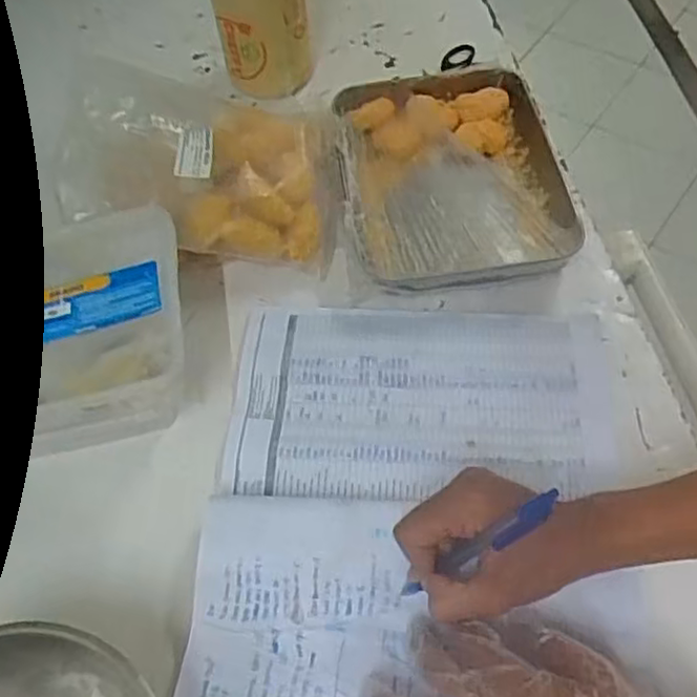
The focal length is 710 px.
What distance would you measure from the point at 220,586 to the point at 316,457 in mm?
118

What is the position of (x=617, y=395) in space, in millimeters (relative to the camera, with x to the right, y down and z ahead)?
(214, 37, 568)

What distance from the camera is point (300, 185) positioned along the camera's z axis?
2.065ft

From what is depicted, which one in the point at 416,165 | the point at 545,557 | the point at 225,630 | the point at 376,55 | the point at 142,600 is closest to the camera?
the point at 545,557

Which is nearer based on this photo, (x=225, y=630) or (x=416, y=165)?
(x=225, y=630)

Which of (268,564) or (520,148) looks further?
(520,148)

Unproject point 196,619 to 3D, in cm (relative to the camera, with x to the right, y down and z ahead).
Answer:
(-10.1, 18.0, 47.4)

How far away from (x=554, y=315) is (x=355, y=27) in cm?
46.0

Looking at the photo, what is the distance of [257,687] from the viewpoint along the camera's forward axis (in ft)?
1.49

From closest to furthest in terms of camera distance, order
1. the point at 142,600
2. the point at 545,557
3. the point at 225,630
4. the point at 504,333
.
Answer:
the point at 545,557, the point at 225,630, the point at 142,600, the point at 504,333

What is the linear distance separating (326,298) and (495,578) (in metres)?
0.30

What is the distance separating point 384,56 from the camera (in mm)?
824

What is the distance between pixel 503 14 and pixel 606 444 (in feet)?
6.08

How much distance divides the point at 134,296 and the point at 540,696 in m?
0.37

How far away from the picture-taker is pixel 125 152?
2.144ft

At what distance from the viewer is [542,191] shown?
0.67 m

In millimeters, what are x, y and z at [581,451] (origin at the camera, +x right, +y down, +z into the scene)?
(175, 78, 538)

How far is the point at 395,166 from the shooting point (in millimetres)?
687

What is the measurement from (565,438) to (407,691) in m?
0.22

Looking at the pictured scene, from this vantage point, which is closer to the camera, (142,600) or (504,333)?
(142,600)

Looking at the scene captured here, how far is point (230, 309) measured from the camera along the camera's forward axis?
0.63 meters

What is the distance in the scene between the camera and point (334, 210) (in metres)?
0.64

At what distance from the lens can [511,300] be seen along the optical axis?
61.2cm
